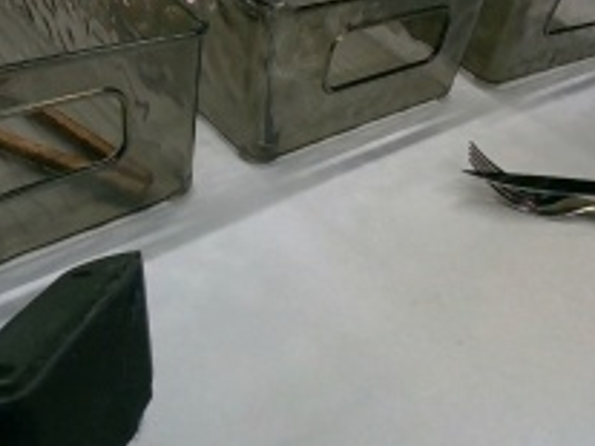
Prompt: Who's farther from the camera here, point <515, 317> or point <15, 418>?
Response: Probably point <515, 317>.

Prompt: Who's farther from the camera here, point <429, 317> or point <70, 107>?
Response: Probably point <70, 107>.

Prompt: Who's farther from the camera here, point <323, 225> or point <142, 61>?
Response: Probably point <323, 225>.

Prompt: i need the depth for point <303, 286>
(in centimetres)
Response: The depth is 24.3 centimetres.

